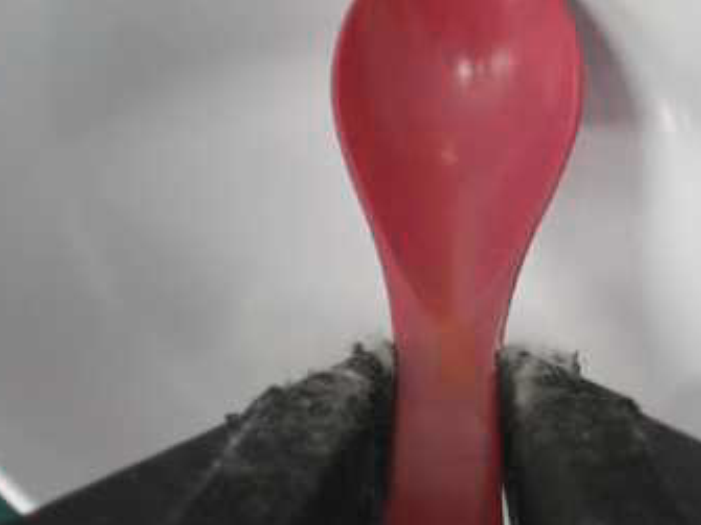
| point (390, 168) distance from lens | 0.174 m |
| 3D dist point (208, 9) to point (227, 446) | 0.123 m |
| nearest pick (point (329, 394), point (208, 9)) | Point (329, 394) |
| point-to-point distance point (390, 168)–point (277, 233) | 0.051 m |
| point (59, 241) depth (from camera) | 0.208 m |
| d(point (53, 199), point (59, 241)) | 0.006 m |
| larger camera distance point (227, 446) or point (53, 199) | Point (53, 199) |
